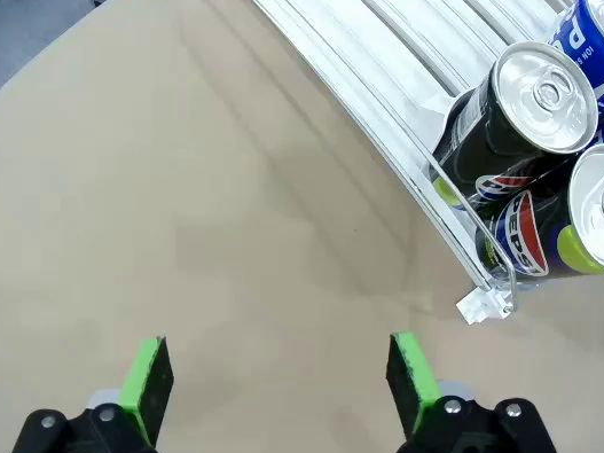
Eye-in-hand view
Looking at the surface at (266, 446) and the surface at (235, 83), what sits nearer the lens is the surface at (266, 446).
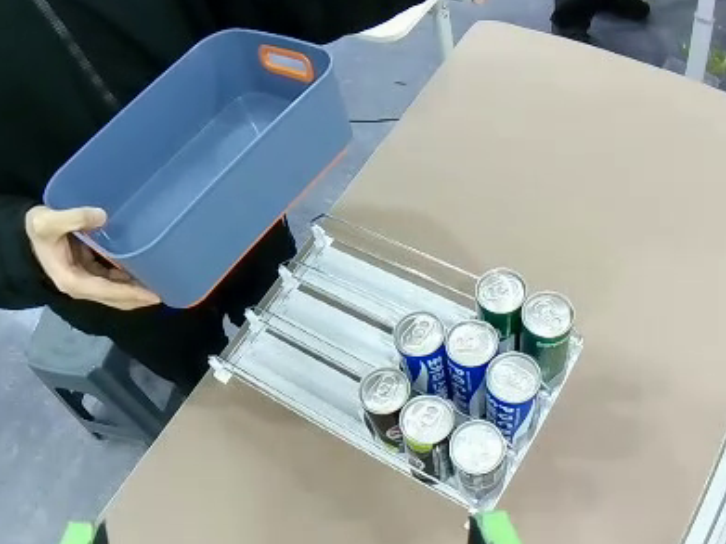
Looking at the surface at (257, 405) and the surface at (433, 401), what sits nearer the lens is the surface at (433, 401).
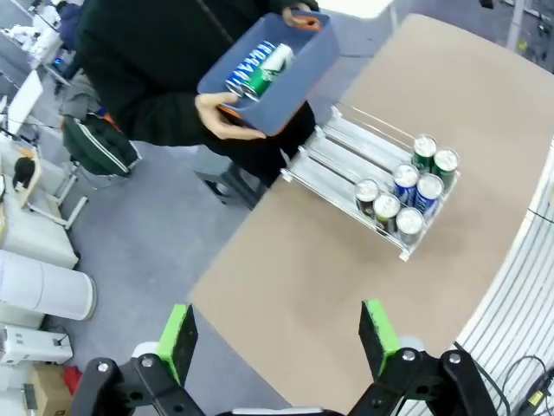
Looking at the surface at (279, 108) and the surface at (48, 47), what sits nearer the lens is the surface at (279, 108).
